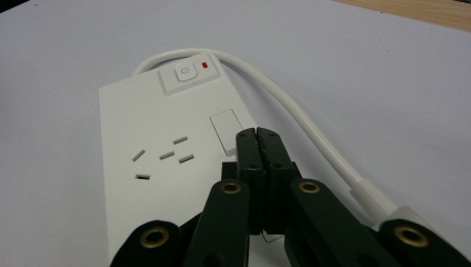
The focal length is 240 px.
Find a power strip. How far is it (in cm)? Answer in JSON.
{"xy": [173, 112], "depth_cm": 14.3}
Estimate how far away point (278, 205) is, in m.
0.076
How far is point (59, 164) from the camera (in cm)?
16.1
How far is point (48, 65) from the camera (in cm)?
23.4
